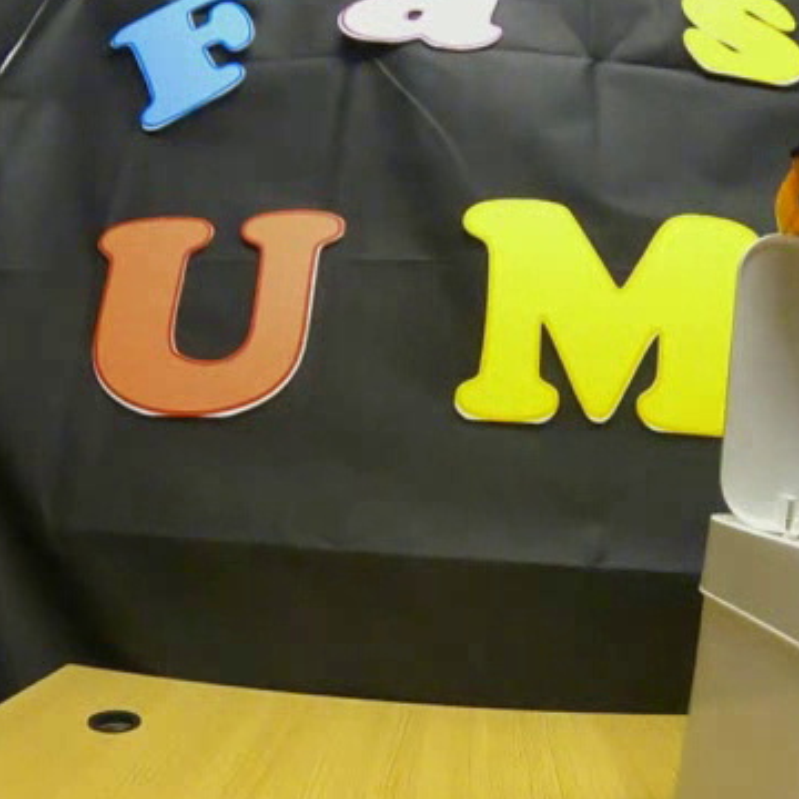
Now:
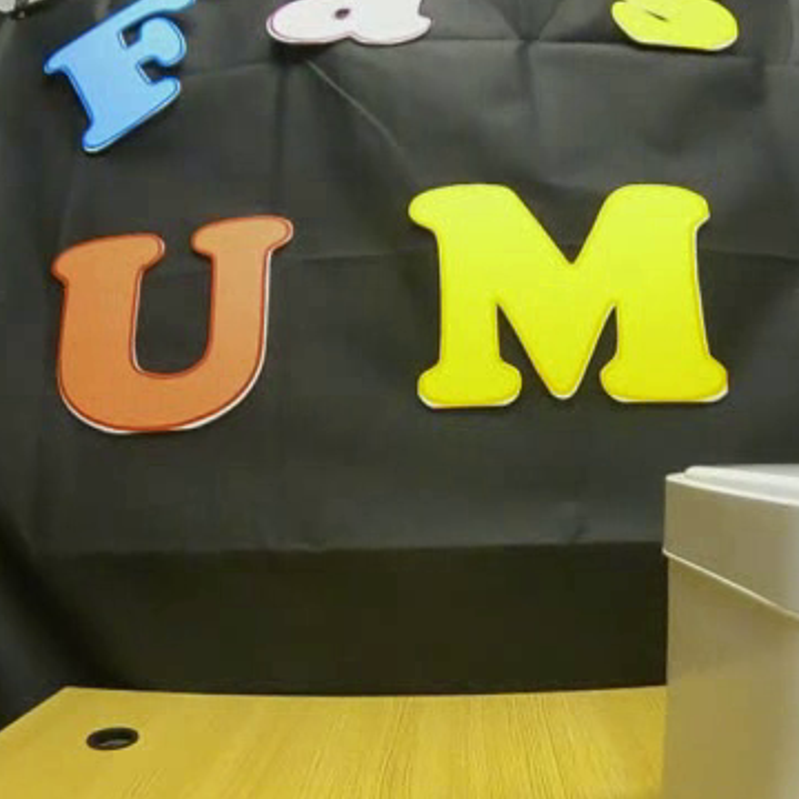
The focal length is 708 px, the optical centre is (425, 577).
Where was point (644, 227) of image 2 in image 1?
[695, 258]
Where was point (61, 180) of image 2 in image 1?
[115, 156]
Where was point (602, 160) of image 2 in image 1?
[659, 187]
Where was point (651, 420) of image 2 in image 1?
[683, 451]
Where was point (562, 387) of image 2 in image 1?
[598, 410]
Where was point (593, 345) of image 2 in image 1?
[633, 371]
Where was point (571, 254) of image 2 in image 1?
[620, 278]
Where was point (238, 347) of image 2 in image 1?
[279, 340]
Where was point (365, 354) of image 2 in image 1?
[404, 358]
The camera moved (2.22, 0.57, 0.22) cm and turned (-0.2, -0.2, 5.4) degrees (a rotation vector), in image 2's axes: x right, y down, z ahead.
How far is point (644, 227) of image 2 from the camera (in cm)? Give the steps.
In image 1: (695, 258)
Lens distortion: too large to triangulate
Depth ≈ 67.7 cm
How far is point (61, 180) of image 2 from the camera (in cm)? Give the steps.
In image 1: (115, 156)
Lens distortion: too large to triangulate
Depth ≈ 69.1 cm
